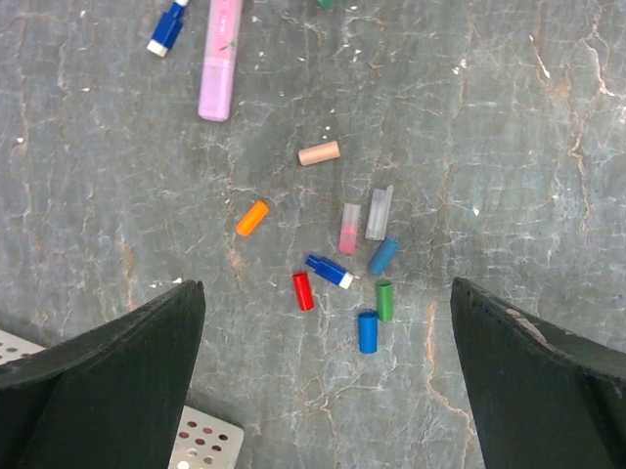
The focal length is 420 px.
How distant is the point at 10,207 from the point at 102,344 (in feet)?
1.251

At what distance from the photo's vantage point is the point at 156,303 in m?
0.119

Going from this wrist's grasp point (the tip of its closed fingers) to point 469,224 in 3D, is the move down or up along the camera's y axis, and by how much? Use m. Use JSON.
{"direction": "up", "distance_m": 0.027}

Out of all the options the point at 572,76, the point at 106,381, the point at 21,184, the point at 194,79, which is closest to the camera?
the point at 106,381

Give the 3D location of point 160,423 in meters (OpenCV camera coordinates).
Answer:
(-0.040, 0.050, 0.112)

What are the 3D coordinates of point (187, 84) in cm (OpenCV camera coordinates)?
(-10.1, -12.1, 34.5)

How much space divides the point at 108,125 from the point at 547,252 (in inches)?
14.62

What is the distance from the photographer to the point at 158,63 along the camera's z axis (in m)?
0.346

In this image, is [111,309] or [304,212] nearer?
[304,212]

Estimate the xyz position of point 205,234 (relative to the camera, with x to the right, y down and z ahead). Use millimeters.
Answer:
(-91, 0, 363)

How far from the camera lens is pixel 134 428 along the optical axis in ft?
0.320

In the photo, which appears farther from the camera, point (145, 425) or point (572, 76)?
point (572, 76)

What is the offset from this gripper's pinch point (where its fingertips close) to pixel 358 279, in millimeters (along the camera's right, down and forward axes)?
(33, 18, 198)

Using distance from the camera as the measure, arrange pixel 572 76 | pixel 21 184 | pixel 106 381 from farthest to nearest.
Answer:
pixel 21 184
pixel 572 76
pixel 106 381

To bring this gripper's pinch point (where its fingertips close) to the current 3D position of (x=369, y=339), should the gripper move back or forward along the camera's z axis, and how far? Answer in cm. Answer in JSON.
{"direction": "forward", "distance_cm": 19.0}

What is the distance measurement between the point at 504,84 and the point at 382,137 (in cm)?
9.5

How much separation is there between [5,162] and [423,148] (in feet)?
1.193

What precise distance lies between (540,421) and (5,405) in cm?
9.3

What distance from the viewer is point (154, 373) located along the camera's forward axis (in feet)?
0.353

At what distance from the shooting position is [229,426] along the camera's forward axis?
38.2cm

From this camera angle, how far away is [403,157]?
32.4 centimetres

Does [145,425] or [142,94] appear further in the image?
[142,94]

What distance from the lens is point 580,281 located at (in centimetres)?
31.6

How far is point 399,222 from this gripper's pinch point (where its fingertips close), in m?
0.197

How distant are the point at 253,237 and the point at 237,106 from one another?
0.352 feet

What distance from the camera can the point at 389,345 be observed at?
0.351m

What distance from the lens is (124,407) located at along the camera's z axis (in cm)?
9.3
